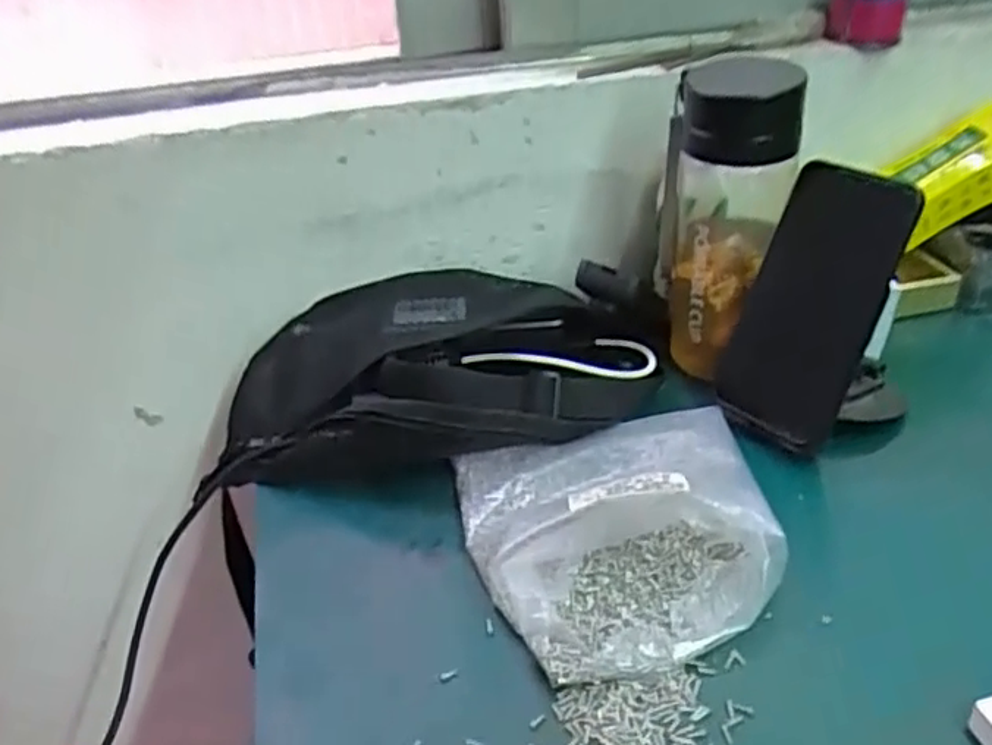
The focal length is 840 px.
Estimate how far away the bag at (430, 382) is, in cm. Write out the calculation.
Edges: (230, 405), (663, 335)
Physical size ≈ 29.3 cm
Size in the image = √((663 - 230)² + (405 - 335)²) = 439 px
Distance = focal length · physical size / size in the image = 840 · 29.3 / 439 = 56.1 cm
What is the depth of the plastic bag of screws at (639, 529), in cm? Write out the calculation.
Edges: (481, 580), (777, 519)
Physical size ≈ 15.9 cm
Size in the image = √((777 - 481)² + (580 - 519)²) = 302 px
Distance = focal length · physical size / size in the image = 840 · 15.9 / 302 = 44.2 cm
